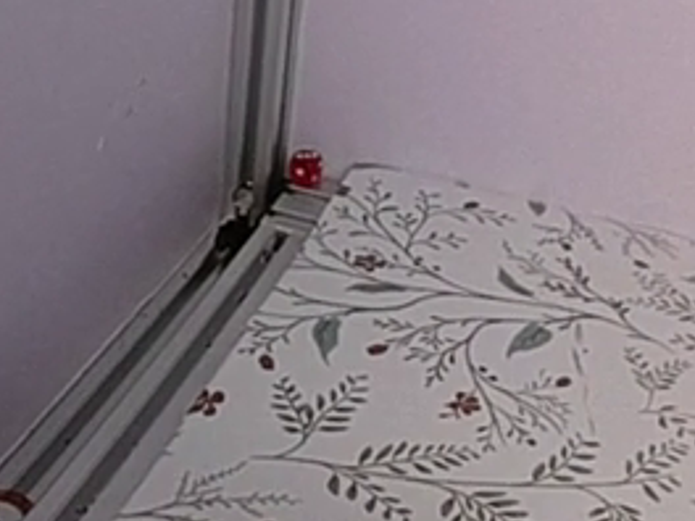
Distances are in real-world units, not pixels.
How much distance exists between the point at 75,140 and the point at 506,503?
0.23 m

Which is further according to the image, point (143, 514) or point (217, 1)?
point (217, 1)

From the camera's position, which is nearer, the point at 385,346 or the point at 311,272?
the point at 385,346

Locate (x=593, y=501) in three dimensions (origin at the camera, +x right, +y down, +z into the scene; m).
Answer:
(0.097, 0.093, 0.334)

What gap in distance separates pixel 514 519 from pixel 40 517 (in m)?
0.17

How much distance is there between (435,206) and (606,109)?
0.11 m

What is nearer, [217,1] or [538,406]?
[538,406]

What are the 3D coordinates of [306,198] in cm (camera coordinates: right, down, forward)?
(-2.4, -3.6, 52.4)

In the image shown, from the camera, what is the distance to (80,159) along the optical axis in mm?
364

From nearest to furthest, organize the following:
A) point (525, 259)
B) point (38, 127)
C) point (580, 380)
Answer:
point (38, 127) < point (580, 380) < point (525, 259)

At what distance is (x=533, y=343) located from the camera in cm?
41.4

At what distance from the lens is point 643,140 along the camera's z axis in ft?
1.63

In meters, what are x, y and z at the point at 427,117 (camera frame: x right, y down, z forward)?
(0.048, -0.083, 0.526)

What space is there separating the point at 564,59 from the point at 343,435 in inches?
10.11

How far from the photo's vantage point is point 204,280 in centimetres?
49.2

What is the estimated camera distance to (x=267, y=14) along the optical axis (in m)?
0.49

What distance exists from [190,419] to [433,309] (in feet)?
0.45

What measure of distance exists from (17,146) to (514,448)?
22.6 centimetres

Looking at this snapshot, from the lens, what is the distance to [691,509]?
33.4 centimetres

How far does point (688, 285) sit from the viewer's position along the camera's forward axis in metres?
0.47

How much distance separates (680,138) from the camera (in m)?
0.49

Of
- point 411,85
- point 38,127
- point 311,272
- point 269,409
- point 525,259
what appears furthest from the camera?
point 411,85

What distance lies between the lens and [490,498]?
0.33 m
